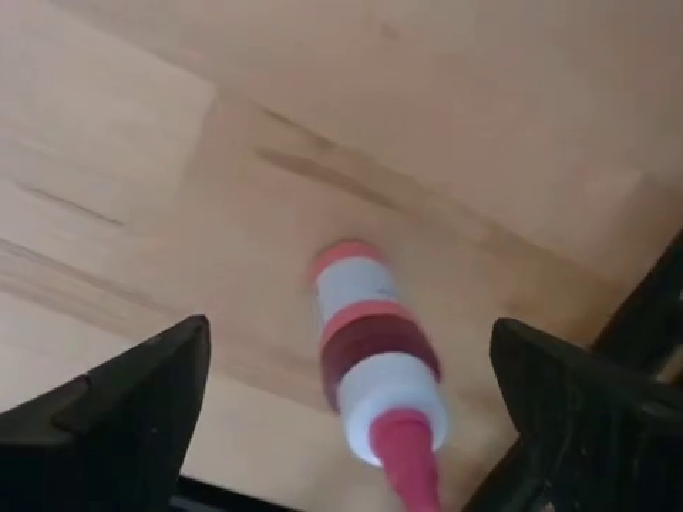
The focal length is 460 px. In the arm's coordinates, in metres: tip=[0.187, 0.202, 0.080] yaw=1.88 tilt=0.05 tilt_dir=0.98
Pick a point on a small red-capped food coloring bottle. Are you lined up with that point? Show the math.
Small red-capped food coloring bottle: pixel (377, 356)
Going straight down, the gripper lands at: (335, 217)
Gap right in the image ≈ 0.006 m
Gap up in the image ≈ -0.014 m
Image right, in the arm's axes = (cos(yaw), sin(yaw)) = (cos(1.88), sin(1.88)) = (-0.304, 0.953)
Image up, in the arm's axes = (-sin(yaw), cos(yaw)) = (-0.953, -0.304)
Move = gap right × image right + gap up × image up = 0.006 × (-0.304, 0.953) + (-0.014) × (-0.953, -0.304) = (0.012, 0.010) m
Goal = tip + move = (0.187, 0.202) + (0.012, 0.010) = (0.199, 0.212) m
Distance to move = √(0.012² + 0.010²) = 0.016 m
Lined up (within 0.02 m)? 0.016 < 0.02, so yes
